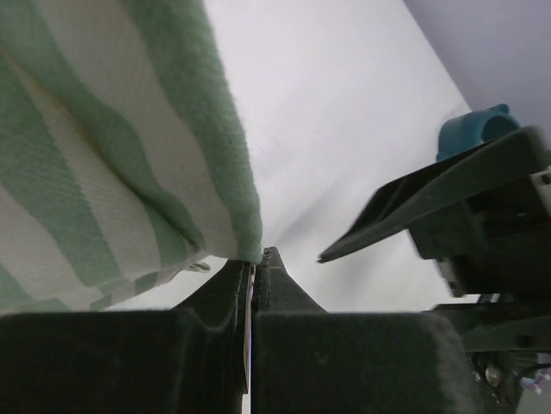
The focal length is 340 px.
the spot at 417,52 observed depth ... 592 millimeters
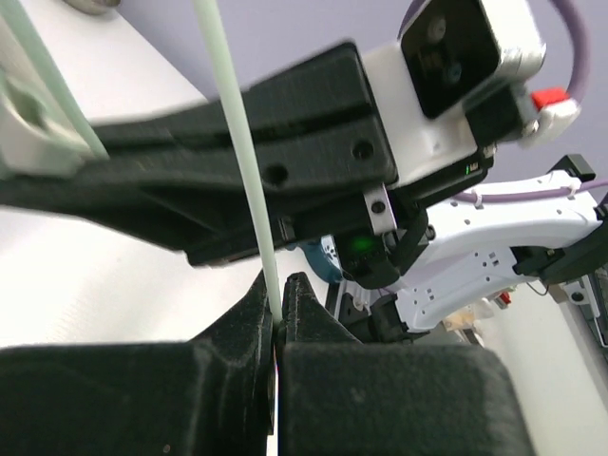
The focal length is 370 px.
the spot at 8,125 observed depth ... 89 millimeters
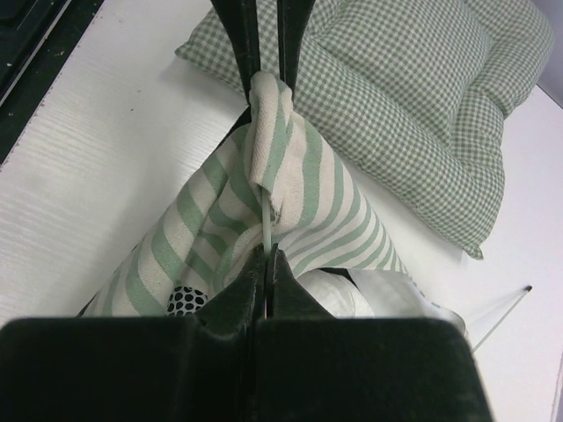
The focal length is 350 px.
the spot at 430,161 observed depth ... 339 millimeters
